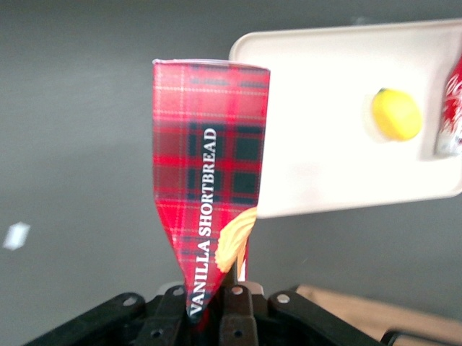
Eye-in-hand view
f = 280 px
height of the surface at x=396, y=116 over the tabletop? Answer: Relative to the tabletop, the height of the surface at x=396, y=116 is 41 millimeters.
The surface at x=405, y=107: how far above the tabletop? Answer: Measured up from the tabletop, the surface at x=405, y=107 is at 44 millimeters.
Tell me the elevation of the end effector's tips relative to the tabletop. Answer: The tool tip's height over the tabletop is 270 millimeters.
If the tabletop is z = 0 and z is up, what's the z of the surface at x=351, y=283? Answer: Measured up from the tabletop, the surface at x=351, y=283 is at 0 millimeters.
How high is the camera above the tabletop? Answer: The lens's height over the tabletop is 420 millimeters.
